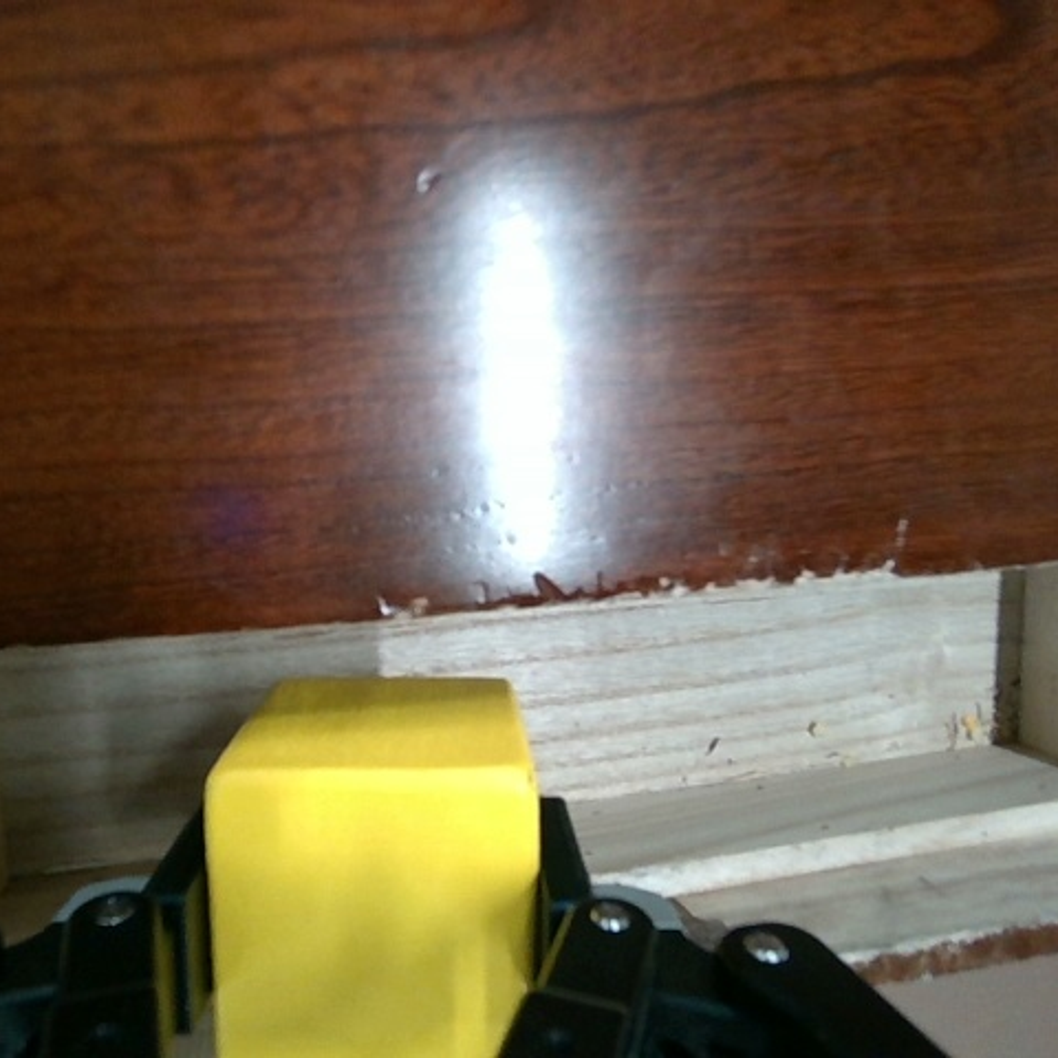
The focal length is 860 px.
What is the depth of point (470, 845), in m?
0.12
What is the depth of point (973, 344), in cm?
15.7
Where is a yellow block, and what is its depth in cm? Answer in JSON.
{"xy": [375, 803], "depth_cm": 12.2}
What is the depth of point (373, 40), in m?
0.13
